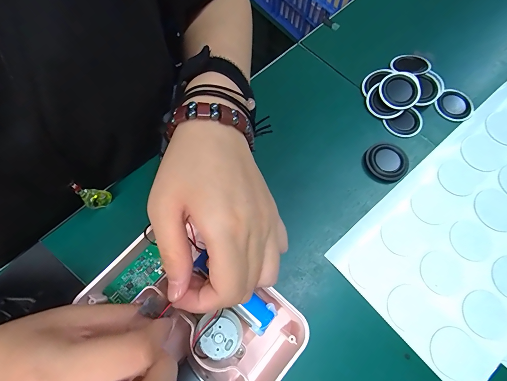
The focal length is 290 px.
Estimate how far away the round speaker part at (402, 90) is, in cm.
29.1
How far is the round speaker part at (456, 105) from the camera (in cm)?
29.8
